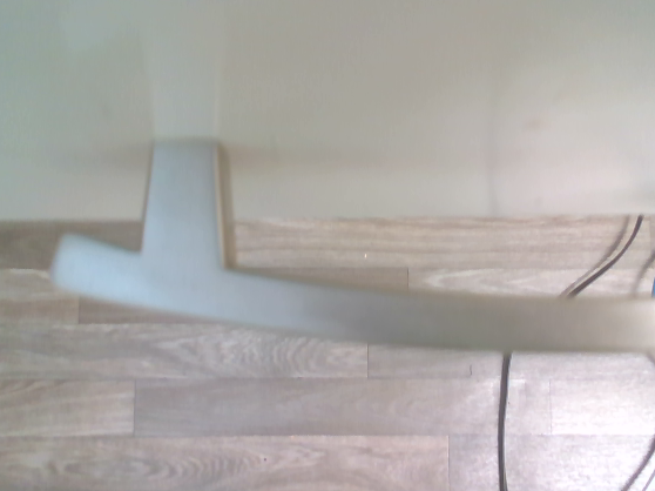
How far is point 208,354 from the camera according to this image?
2.834ft

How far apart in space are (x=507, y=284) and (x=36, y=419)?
1.936 feet

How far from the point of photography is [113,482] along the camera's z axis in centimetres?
85.1

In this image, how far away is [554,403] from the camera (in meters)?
0.855

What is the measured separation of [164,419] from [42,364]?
6.30 inches

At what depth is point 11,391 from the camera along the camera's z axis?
0.863m

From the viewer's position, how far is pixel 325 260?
890 mm

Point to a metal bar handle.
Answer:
(322,310)

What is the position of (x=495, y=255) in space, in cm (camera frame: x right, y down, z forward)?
(21.1, 1.3, 88.7)

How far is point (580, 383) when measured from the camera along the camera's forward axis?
0.858 meters

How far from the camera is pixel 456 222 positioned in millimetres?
892

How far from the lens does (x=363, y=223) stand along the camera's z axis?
0.894m

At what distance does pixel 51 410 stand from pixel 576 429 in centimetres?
62.6

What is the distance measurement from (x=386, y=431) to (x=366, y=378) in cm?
6.7

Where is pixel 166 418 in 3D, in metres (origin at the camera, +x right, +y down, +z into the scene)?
(-0.192, 0.206, 0.856)
